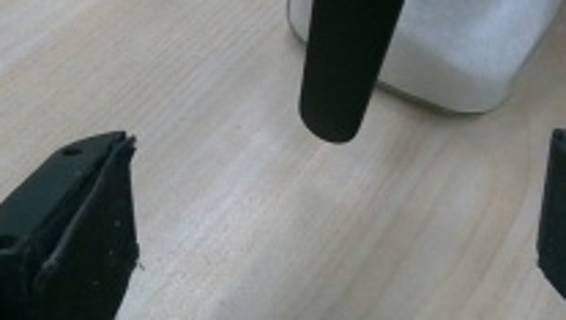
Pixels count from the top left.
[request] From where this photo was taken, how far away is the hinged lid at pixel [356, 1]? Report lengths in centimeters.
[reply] Maybe 11.1 cm.
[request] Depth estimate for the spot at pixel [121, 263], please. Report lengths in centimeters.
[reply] Approximately 9.2 cm.
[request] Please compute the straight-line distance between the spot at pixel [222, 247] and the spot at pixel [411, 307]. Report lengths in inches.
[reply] I get 1.9 in.
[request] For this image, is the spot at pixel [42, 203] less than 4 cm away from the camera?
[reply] no
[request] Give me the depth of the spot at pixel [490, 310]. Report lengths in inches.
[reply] The depth is 5.6 in.
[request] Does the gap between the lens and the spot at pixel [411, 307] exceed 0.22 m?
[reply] no
